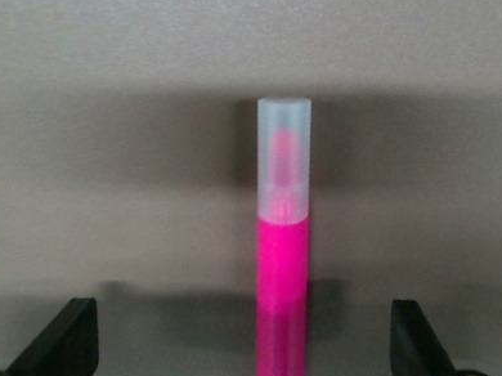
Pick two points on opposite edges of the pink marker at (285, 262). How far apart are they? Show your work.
Real size: about 1.5 cm
Endpoints: (256, 262), (307, 262)
Size in pixels = 307 - 256 = 51 px
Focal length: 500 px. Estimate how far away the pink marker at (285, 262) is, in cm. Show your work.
Depth = focal length * real size / size in pixels = 500 * 1.5 / 51 = 14.7 cm
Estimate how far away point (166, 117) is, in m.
0.146
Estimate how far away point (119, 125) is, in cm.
14.6
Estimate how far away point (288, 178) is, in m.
0.145
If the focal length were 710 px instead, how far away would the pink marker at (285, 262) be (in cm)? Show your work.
Depth = focal length * real size / size in pixels = 710 * 1.5 / 51 = 20.9 cm
